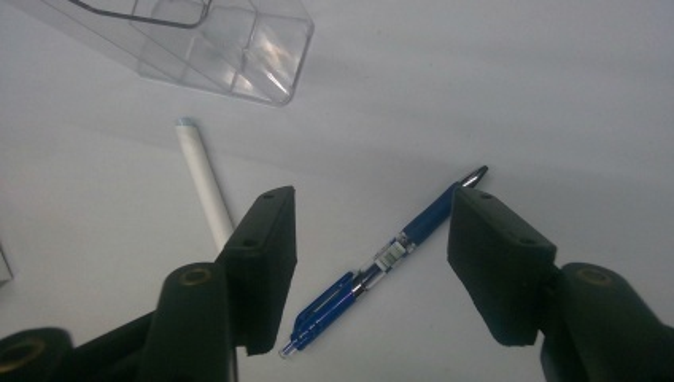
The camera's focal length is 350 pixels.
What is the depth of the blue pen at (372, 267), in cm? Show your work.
Real size ≈ 14.7 cm
Edge pixels: (282, 348), (485, 168)
Size in pixels = √((485 - 282)² + (348 - 168)²) = 271 px
Distance from the camera = focal length · real size / size in pixels = 350 · 14.7 / 271 = 19.0 cm
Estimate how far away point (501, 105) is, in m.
0.181
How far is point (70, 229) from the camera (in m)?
0.248
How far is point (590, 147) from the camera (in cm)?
16.8
